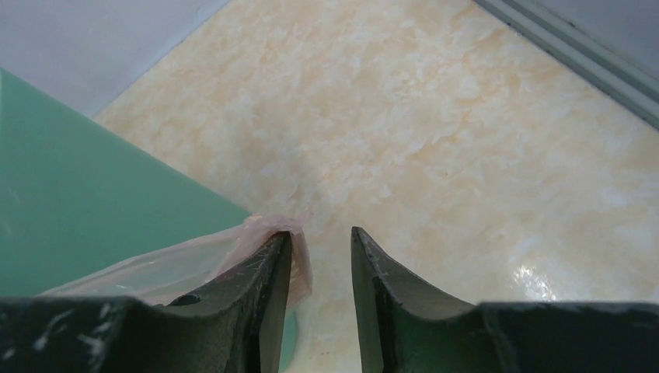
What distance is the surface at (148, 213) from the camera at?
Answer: Maybe 207mm.
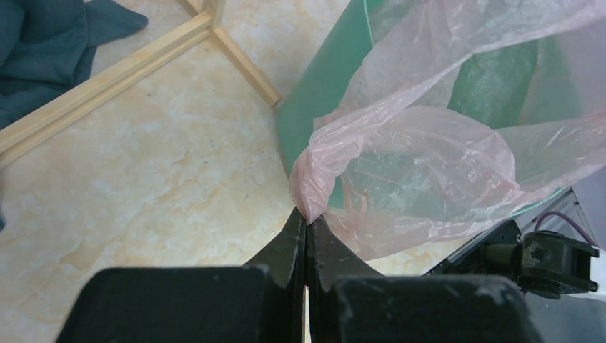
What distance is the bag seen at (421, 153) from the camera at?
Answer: Maybe 166mm.
